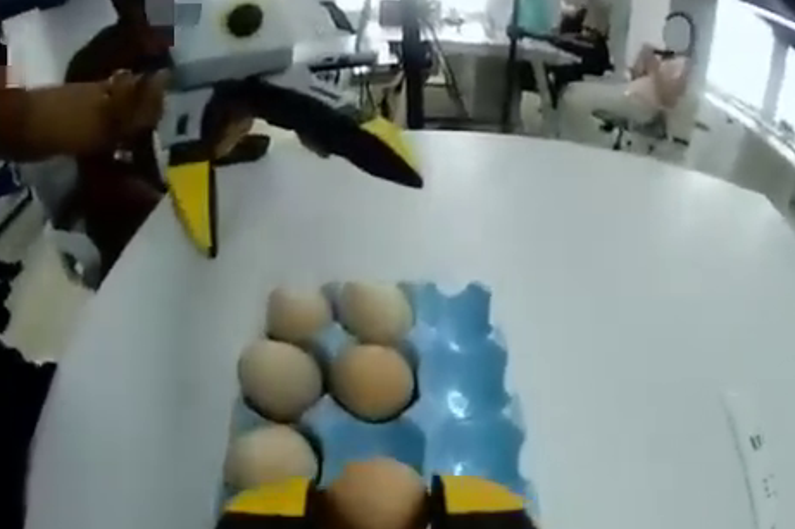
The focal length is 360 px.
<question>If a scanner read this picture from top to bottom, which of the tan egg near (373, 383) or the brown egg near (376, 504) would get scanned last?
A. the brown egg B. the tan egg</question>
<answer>A.</answer>
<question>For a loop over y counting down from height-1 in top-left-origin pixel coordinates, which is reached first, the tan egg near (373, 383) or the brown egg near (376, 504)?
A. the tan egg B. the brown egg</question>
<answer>B.</answer>
